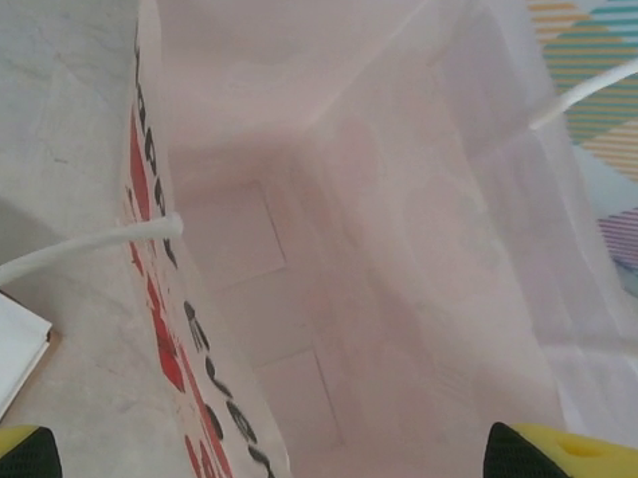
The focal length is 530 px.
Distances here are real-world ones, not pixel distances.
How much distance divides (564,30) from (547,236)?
22.1 centimetres

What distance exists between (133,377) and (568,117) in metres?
0.37

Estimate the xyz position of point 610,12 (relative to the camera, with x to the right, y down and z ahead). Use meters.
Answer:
(0.171, -0.134, 0.331)

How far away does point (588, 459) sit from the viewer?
77 mm

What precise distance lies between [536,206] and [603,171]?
0.30 meters

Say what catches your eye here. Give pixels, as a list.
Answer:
- bag (383,266)

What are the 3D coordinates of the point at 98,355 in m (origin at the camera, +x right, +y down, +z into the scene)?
(-0.148, 0.078, 0.339)

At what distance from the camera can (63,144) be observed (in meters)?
0.36

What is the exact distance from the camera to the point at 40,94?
1.191 ft

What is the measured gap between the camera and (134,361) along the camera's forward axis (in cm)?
34.7

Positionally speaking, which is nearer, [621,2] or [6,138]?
[621,2]

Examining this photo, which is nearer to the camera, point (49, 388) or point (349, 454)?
point (49, 388)

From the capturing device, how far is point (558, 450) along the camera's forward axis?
3.15 inches

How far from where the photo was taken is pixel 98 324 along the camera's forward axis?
1.128ft

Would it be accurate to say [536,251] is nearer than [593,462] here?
No

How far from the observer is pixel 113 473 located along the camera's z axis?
0.33 metres

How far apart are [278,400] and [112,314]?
134 mm

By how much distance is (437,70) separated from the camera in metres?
0.21
